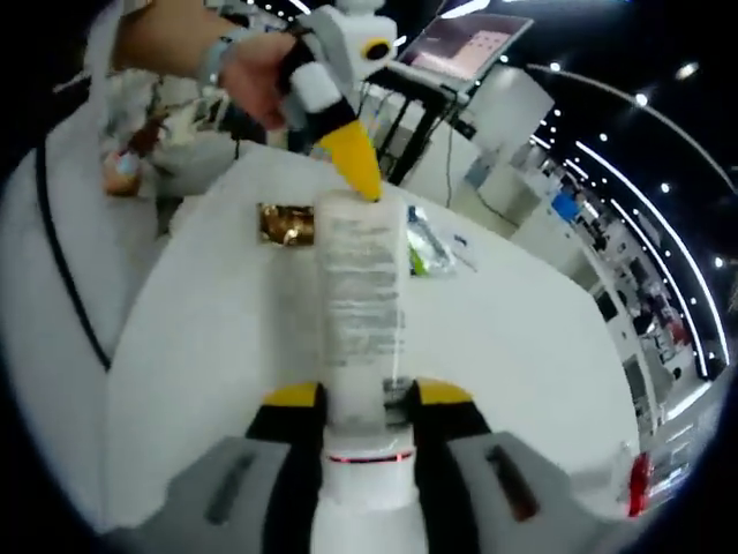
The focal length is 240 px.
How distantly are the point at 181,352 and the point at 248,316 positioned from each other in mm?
53

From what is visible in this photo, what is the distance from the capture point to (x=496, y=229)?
2.560 meters

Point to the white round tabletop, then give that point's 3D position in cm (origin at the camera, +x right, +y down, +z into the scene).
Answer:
(208,346), at (-9.9, 4.4, 11.9)

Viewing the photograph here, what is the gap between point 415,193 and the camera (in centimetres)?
189.4

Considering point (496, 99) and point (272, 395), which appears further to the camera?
point (496, 99)

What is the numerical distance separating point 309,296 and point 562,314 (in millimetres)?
478

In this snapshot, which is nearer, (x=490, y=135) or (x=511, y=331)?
(x=511, y=331)

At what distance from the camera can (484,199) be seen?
2978mm

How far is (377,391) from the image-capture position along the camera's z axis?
0.336 ft

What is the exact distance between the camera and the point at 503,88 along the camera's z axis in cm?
246.4

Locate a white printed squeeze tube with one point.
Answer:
[361,294]

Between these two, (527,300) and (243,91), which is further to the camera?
(527,300)

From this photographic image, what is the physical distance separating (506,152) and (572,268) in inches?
92.51

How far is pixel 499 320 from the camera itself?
0.257 metres

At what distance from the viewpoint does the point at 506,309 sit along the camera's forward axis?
0.914 feet

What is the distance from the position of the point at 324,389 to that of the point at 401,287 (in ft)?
0.202

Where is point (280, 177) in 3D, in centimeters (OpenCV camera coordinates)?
(-10.7, -11.9, 26.1)

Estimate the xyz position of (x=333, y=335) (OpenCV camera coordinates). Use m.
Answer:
(-0.016, 0.027, 0.108)

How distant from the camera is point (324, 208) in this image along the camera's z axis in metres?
0.130
